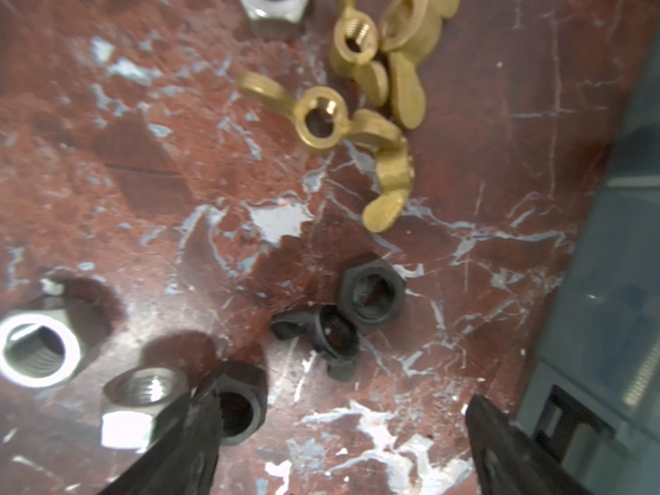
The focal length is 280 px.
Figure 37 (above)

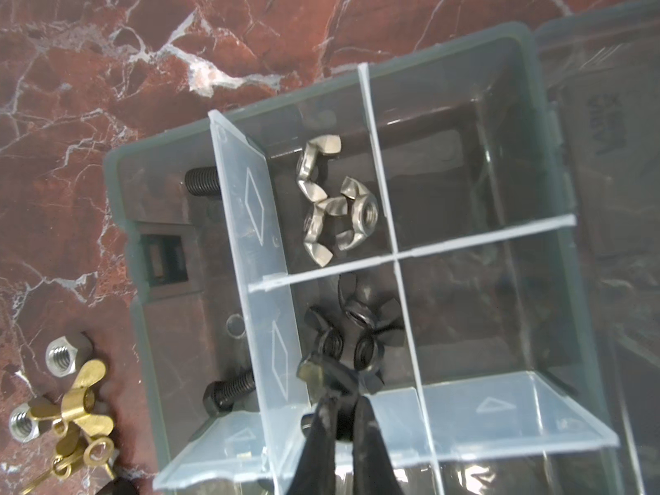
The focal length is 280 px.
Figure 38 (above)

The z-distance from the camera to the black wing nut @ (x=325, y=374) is 0.095 metres.
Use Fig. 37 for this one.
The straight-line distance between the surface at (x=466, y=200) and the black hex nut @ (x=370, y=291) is 0.052 metres.
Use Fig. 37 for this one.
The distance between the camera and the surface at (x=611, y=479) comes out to 0.088 metres.
